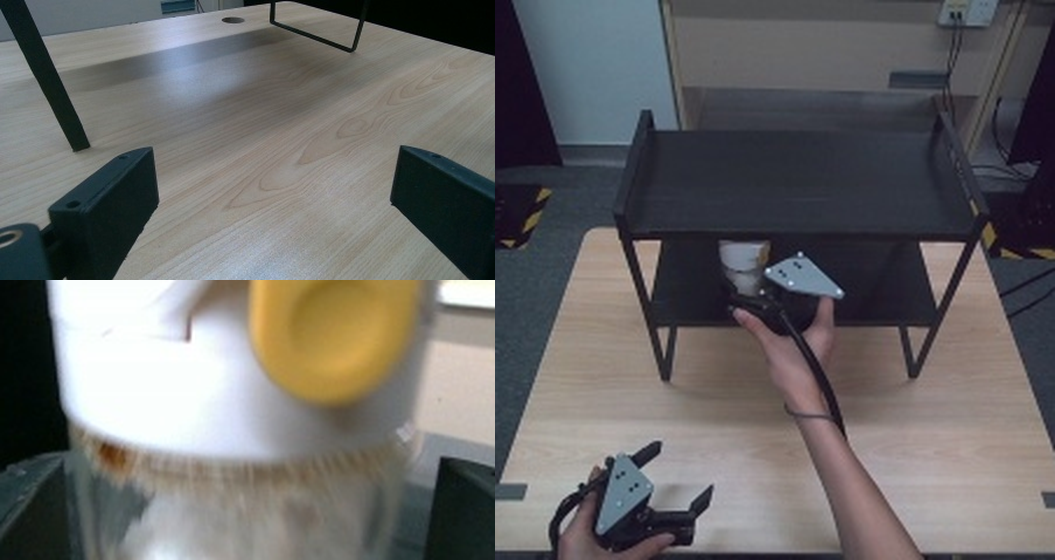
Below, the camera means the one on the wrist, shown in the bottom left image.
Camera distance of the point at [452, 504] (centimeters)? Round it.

10 cm.

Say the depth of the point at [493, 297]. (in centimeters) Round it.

108 cm.

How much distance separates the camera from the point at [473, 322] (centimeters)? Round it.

114 cm.

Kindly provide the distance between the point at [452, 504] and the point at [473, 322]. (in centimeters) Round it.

115 cm.

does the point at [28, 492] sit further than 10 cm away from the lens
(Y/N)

N.

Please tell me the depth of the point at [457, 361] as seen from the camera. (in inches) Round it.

46 in.

